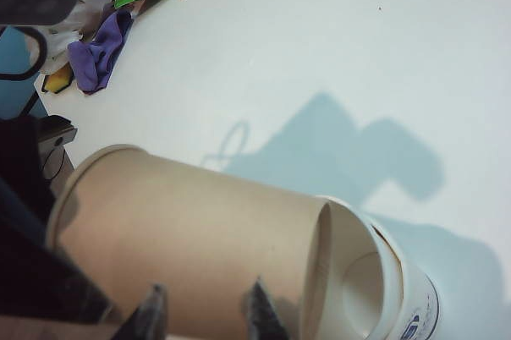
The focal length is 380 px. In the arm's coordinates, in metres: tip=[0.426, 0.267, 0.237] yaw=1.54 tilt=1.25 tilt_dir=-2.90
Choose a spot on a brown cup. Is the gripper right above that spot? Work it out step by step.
Brown cup: pixel (191, 233)
Where the gripper would land: (284, 309)
Error right in the picture ≈ -0.025 m
Error up in the picture ≈ 0.023 m
Picture right, in the arm's axes = (cos(yaw), sin(yaw)) = (cos(1.54), sin(1.54)) = (0.031, 1.000)
Picture up, in the arm's axes = (-sin(yaw), cos(yaw)) = (-1.000, 0.031)
Move = error right * picture right + error up * picture up = -0.025 * (0.031, 1.000) + 0.023 * (-1.000, 0.031) = (-0.024, -0.024) m
Target = tip + move = (0.426, 0.267) + (-0.024, -0.024) = (0.402, 0.243) m
Distance to move = sqrt((-0.024)^2 + (-0.024)^2) = 0.034 m
Lined up (within 0.02 m)? 0.034 >= 0.02, so no
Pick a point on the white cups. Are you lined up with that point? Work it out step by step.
White cups: pixel (393, 289)
Where the gripper would land: (284, 309)
Error right in the picture ≈ 0.011 m
Error up in the picture ≈ 0.017 m
Picture right, in the arm's axes = (cos(yaw), sin(yaw)) = (cos(1.54), sin(1.54)) = (0.031, 1.000)
Picture up, in the arm's axes = (-sin(yaw), cos(yaw)) = (-1.000, 0.031)
Move = error right * picture right + error up * picture up = 0.011 * (0.031, 1.000) + 0.017 * (-1.000, 0.031) = (-0.017, 0.012) m
Target = tip + move = (0.426, 0.267) + (-0.017, 0.012) = (0.409, 0.279) m
Distance to move = sqrt((-0.017)^2 + 0.012^2) = 0.021 m
Lined up (within 0.02 m)? 0.021 >= 0.02, so no
